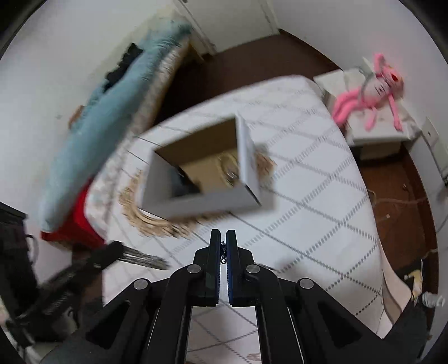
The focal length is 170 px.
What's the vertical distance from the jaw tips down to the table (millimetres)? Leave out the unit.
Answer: 110
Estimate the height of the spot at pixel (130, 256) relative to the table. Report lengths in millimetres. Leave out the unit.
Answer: 114
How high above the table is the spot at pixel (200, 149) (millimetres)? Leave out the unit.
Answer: 25
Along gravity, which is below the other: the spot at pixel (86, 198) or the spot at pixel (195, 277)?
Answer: spot at pixel (86, 198)
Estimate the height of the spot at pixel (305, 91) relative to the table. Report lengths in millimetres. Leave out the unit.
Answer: 0
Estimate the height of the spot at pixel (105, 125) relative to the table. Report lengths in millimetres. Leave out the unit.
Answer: 106
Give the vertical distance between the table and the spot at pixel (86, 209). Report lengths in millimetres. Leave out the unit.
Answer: 42
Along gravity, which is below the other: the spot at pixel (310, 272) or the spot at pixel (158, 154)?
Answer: spot at pixel (310, 272)
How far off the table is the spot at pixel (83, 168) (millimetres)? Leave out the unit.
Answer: 103
